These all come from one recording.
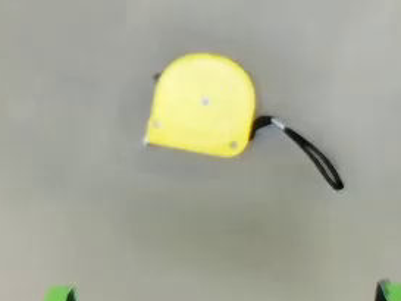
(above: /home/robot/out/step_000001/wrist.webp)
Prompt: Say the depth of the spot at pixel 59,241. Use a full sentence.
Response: In camera coordinates, the spot at pixel 59,241 has a depth of 0.344 metres.

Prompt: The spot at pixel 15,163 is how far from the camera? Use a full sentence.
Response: The spot at pixel 15,163 is at a depth of 0.340 metres.

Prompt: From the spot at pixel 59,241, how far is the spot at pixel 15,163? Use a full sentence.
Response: Taking depth into account, the spot at pixel 59,241 and the spot at pixel 15,163 are 0.059 metres apart.

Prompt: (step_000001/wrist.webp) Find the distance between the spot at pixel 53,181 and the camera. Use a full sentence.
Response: Relative to the camera, the spot at pixel 53,181 sits at a depth of 0.339 metres.

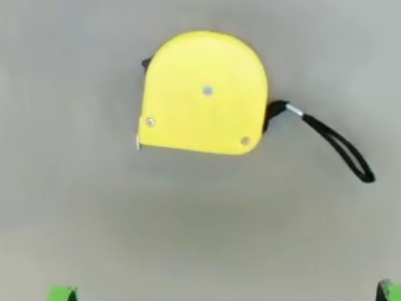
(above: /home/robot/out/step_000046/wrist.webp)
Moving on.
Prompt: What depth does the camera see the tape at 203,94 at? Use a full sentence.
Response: Measured from the camera, the tape at 203,94 is 0.245 metres away.

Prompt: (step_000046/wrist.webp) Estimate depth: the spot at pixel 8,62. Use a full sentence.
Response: Looking through the camera, the spot at pixel 8,62 is about 0.267 metres away.

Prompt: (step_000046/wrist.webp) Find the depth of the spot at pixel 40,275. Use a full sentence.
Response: From the lens, the spot at pixel 40,275 is about 0.295 metres away.

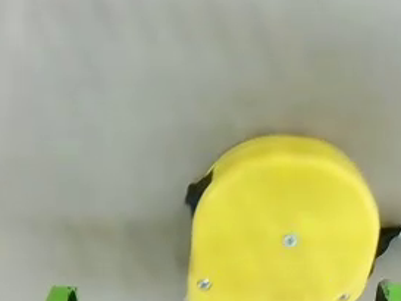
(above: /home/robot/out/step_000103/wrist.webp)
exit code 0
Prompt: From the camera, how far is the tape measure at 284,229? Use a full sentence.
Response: The image puts the tape measure at 284,229 at a depth of 0.157 metres.

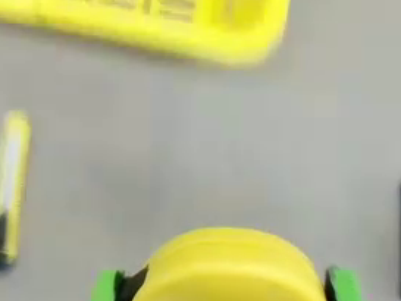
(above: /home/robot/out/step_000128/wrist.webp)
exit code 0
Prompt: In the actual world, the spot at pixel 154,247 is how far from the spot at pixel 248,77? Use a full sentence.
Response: A string stretched from the spot at pixel 154,247 to the spot at pixel 248,77 would measure 0.178 metres.

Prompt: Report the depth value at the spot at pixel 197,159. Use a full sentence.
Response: Looking through the camera, the spot at pixel 197,159 is about 0.483 metres away.

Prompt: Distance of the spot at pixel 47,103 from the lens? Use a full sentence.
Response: The camera depth at the spot at pixel 47,103 is 0.473 metres.

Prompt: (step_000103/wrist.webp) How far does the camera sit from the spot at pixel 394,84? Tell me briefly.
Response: The spot at pixel 394,84 sits 0.160 metres from the camera.

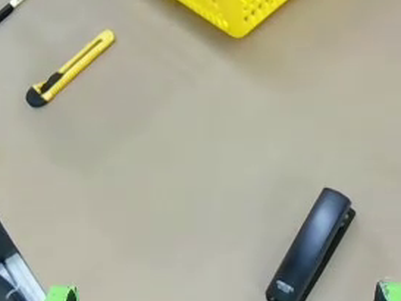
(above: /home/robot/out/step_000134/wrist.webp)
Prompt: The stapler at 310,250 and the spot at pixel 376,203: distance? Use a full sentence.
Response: Taking depth into account, the stapler at 310,250 and the spot at pixel 376,203 are 0.099 metres apart.

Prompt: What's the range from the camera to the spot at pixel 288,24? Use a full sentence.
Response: The spot at pixel 288,24 has a depth from the camera of 0.642 metres.

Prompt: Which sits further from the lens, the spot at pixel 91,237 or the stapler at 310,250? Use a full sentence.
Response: In this photo, of the stapler at 310,250 and the spot at pixel 91,237, the more distant one is the spot at pixel 91,237.

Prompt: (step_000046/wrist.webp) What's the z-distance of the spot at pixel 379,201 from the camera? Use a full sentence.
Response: The spot at pixel 379,201 is at a depth of 0.279 metres.

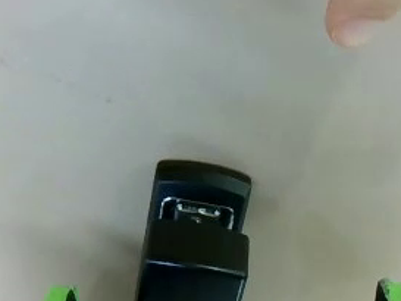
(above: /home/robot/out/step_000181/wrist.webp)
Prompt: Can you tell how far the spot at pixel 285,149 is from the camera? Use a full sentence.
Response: In camera coordinates, the spot at pixel 285,149 has a depth of 0.180 metres.

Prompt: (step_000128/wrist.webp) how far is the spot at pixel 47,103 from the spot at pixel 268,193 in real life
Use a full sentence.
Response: In the real scene, the spot at pixel 268,193 and the spot at pixel 47,103 are separated by 0.218 metres, point to point.

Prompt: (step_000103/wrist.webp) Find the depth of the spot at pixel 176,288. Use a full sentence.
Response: In camera coordinates, the spot at pixel 176,288 has a depth of 0.193 metres.

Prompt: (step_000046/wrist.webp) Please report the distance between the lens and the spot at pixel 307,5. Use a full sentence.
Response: The spot at pixel 307,5 lies at roughly 0.256 metres from the camera.

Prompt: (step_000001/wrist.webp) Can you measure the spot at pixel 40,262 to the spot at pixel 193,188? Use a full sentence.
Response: Taking depth into account, the spot at pixel 40,262 and the spot at pixel 193,188 are 0.118 metres apart.

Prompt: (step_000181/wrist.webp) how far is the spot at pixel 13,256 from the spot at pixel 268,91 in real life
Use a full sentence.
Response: The actual distance between the spot at pixel 268,91 and the spot at pixel 13,256 is close to 0.112 metres.

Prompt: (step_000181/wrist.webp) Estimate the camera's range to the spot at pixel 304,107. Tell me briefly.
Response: The depth of the spot at pixel 304,107 is 0.176 metres.

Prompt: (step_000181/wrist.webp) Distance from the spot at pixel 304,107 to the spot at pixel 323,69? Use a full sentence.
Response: The actual distance between the spot at pixel 323,69 and the spot at pixel 304,107 is close to 0.014 metres.

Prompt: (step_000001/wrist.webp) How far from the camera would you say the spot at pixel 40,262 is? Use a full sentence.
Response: Seen from the camera, the spot at pixel 40,262 lies at a depth of 0.348 metres.

